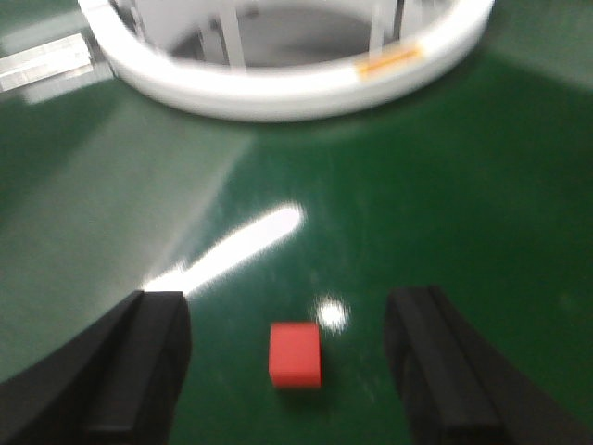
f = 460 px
<question>How far from the camera would you say point x=210, y=211 is? Round it.</question>
<answer>0.45m or so.</answer>
<question>Work out which of the red block at pixel x=295, y=352 and point x=545, y=109 is closer to the camera.</question>
<answer>Closer: the red block at pixel x=295, y=352</answer>
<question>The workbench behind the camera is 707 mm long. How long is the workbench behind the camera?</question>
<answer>707 mm</answer>
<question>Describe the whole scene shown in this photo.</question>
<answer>A small red block sits on a shiny dark green surface that reflects bright lights. Two blurry dark gripper fingers reach in from the bottom corners. At the top is part of a curved white object with an orange mark on its rim.</answer>
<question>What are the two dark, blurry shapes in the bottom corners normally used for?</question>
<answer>Gripping and holding objects</answer>
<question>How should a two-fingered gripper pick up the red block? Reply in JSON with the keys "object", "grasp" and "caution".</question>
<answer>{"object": "red block", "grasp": "close the fingers on two opposite sides", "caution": "keep the fingertips from scraping the glossy surface"}</answer>
<question>Is the separation between point x=209, y=286 and the camera under 0.59m? True or false?</question>
<answer>true</answer>
